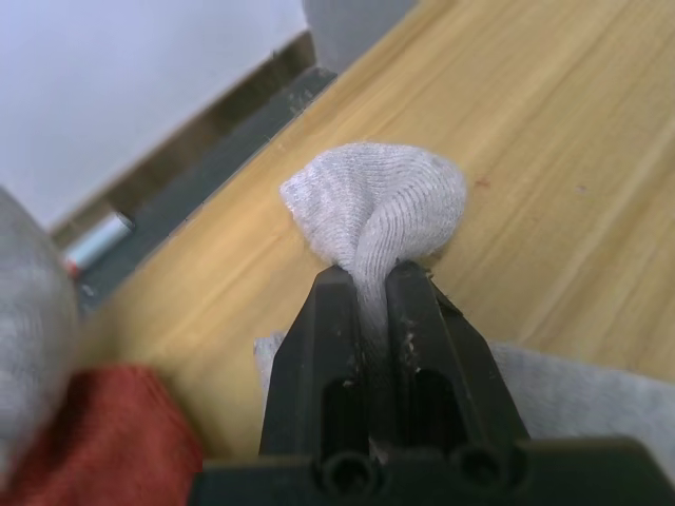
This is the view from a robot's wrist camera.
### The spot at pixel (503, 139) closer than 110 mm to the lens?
no

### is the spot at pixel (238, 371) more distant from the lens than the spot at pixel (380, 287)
yes

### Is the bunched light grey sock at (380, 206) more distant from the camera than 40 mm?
yes

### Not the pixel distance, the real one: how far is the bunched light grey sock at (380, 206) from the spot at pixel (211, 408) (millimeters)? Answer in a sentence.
The bunched light grey sock at (380, 206) and the spot at pixel (211, 408) sit about 72 mm from each other.

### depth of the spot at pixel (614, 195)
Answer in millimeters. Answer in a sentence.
The estimated depth of the spot at pixel (614, 195) from the camera is 129 mm.

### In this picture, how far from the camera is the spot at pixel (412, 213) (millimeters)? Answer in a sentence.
The estimated depth of the spot at pixel (412, 213) from the camera is 98 mm.

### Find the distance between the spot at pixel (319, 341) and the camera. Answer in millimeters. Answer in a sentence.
The camera is separated from the spot at pixel (319, 341) by 71 mm.

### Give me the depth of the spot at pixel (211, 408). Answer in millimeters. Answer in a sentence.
The distance from the camera to the spot at pixel (211, 408) is 113 mm.

